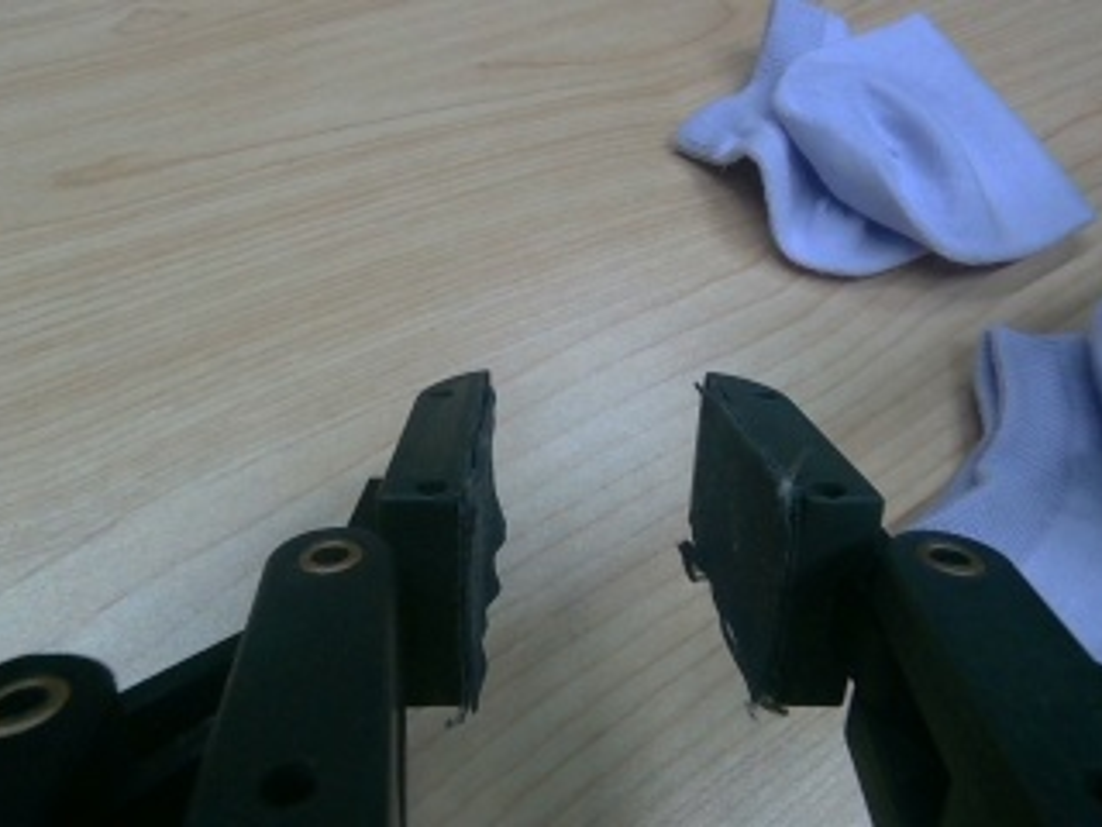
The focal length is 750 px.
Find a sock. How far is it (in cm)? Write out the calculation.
Position in the image: (931, 160)
Opposite edges: (826, 47), (1019, 258)
Span in the image = √((1019 − 826)² + (258 − 47)²) = 286 px
Real span ≈ 7.9 cm
Depth = focal length × real span ÷ span in the image = 750 × 7.9 ÷ 286 = 20.7 cm
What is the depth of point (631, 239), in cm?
18.8
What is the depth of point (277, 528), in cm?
13.8
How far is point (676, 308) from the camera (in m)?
0.178
